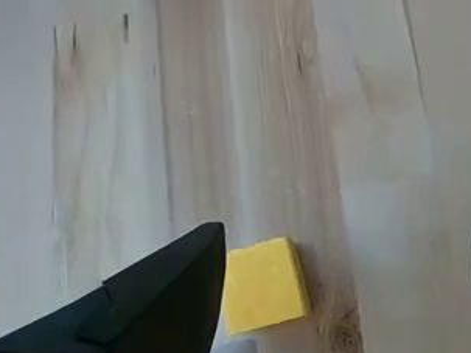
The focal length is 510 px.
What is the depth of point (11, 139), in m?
0.239
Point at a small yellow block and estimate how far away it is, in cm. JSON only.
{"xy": [265, 297], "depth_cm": 18.4}
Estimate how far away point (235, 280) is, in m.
0.186
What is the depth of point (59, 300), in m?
0.218
